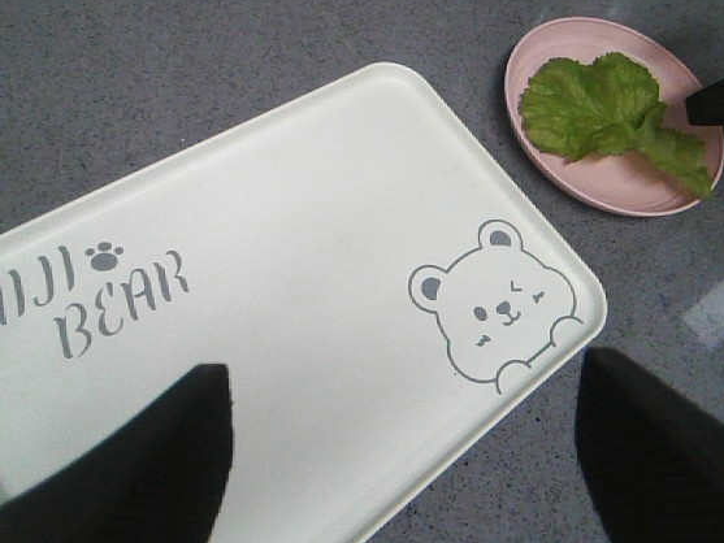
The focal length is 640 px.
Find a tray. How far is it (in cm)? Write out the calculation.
Position in the image: (339, 250)
Edge pixels: (119, 181), (402, 505)
Apparent size = √((402 − 119)² + (505 − 181)²) = 430 px
Actual size ≈ 26.9 cm
Distance from the camera = focal length × actual size / apparent size = 640 × 26.9 / 430 = 40.0 cm
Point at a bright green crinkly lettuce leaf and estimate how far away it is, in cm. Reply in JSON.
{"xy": [599, 107], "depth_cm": 53.0}
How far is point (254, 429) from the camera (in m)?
0.376
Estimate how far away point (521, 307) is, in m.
0.455
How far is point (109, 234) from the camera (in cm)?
40.6
